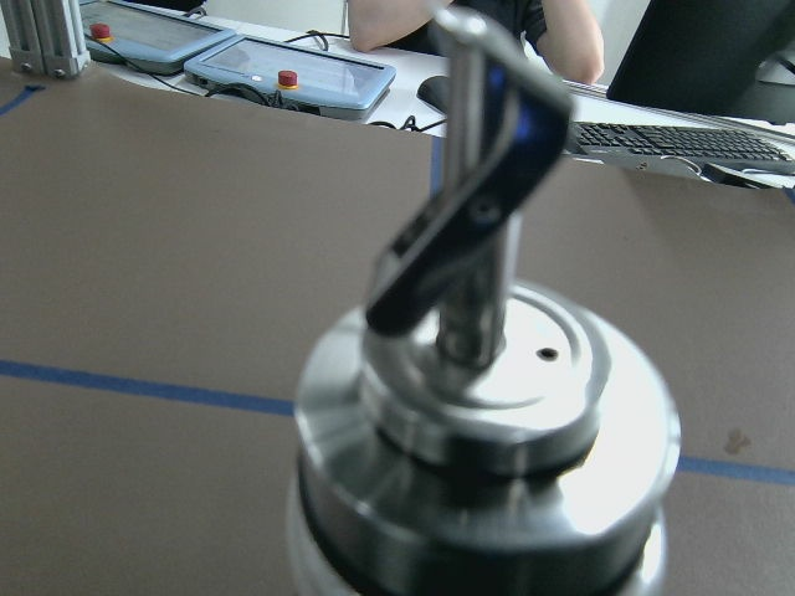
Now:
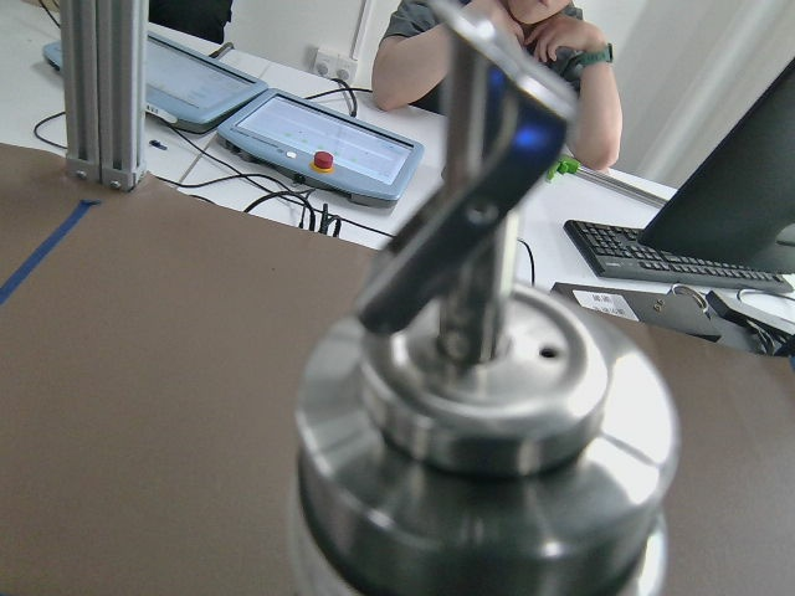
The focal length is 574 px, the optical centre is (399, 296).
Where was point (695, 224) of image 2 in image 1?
[664, 65]
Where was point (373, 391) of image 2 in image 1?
moved
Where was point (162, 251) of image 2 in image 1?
[103, 121]
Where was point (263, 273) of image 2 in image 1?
[207, 135]
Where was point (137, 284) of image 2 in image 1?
[75, 143]
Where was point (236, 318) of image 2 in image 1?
[175, 165]
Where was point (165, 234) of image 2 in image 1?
[109, 109]
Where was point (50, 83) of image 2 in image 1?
hidden
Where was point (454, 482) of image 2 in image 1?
moved
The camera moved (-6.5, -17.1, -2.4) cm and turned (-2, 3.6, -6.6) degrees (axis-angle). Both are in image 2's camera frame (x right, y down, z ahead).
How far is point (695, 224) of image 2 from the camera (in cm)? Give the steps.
In image 1: (664, 65)
Lens distortion: small
Corrected for the turn = (664, 65) rotated by (2, -3.6, 6.6) degrees = (650, 78)
Disparity in y = 78 - 224 = -146 px
Pixels from centre = 78 - 296 = -218 px
Depth = (focal length · move down - pixels from centre · move ahead) / disparity = (574 · (-17.1) - (-218) · (-2.4)) / (-146) = (-9815.4 - 523.2) / (-146) = -10338.6 / (-146) = 70.8 cm
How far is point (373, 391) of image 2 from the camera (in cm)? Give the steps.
In image 1: it moved, so can't triangulate
Depth ≈ 14.6 cm
